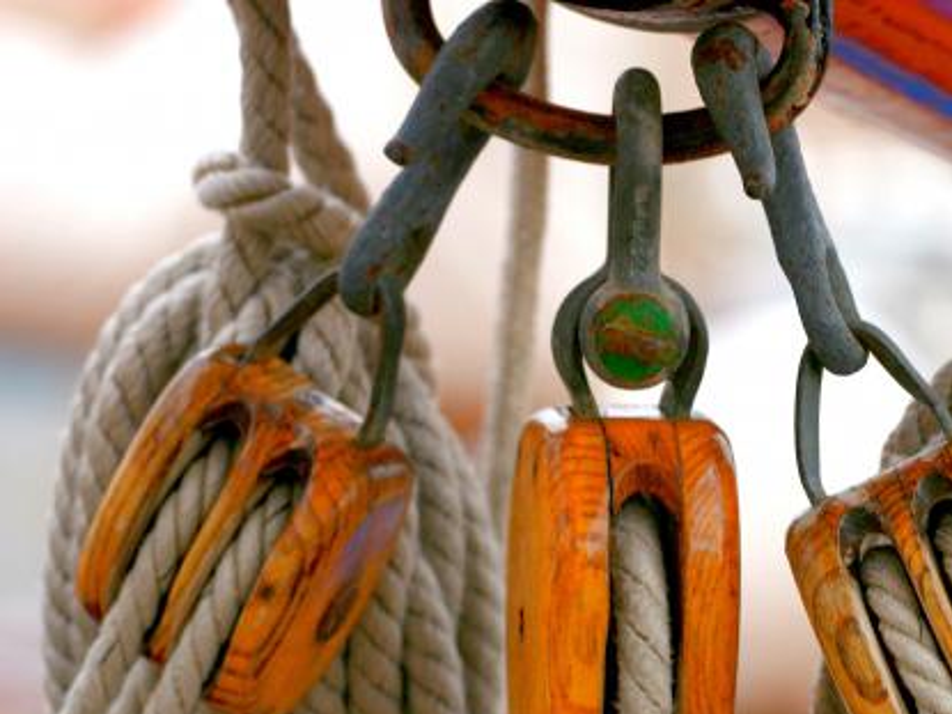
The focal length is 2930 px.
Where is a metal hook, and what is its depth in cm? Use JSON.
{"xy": [781, 189], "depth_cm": 101.7}
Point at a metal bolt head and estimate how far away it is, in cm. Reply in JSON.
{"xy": [634, 336], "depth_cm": 97.8}
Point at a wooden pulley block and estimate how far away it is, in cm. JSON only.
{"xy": [301, 552], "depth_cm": 106.1}
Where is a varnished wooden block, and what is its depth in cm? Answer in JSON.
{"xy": [581, 600], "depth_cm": 96.3}
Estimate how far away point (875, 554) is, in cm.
101.9
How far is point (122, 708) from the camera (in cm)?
113.6
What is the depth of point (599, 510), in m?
0.971
